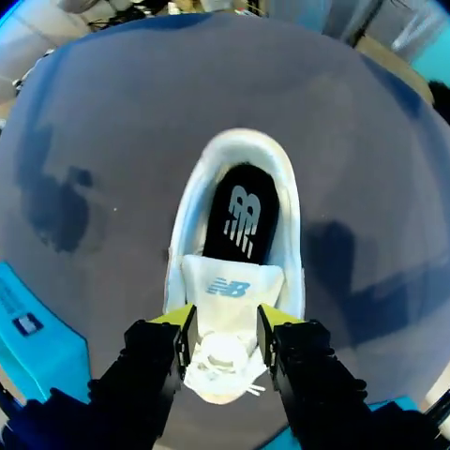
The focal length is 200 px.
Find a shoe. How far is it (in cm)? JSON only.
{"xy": [234, 247], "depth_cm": 17.3}
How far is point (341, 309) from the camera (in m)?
0.211
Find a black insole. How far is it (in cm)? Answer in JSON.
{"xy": [245, 208], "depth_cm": 16.8}
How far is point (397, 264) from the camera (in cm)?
20.3
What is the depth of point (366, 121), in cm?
19.6
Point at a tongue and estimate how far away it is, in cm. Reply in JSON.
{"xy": [226, 291], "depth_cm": 11.6}
